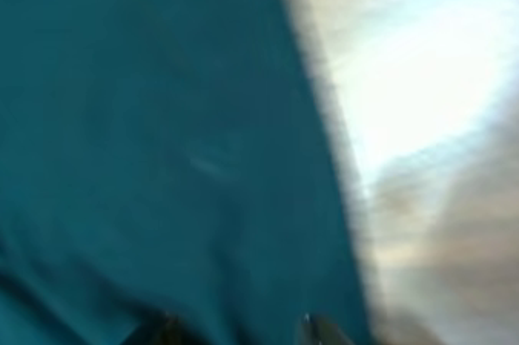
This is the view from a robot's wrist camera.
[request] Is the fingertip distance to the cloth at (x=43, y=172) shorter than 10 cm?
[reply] no
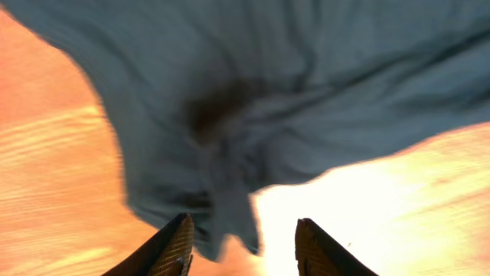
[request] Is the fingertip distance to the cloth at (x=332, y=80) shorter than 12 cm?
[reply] no
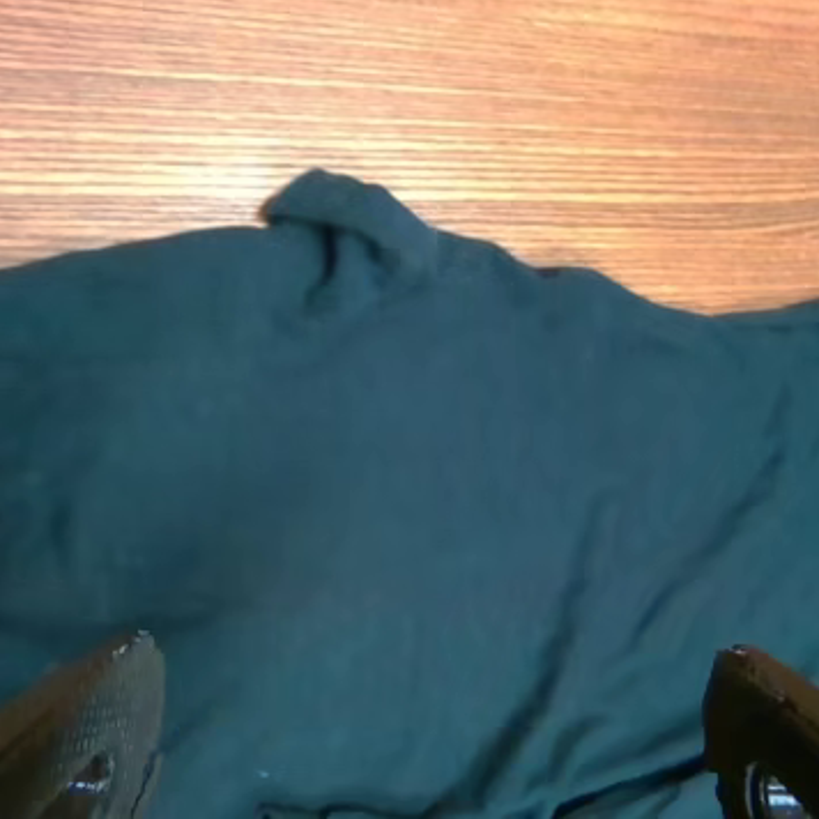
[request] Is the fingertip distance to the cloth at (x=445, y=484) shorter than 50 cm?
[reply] yes
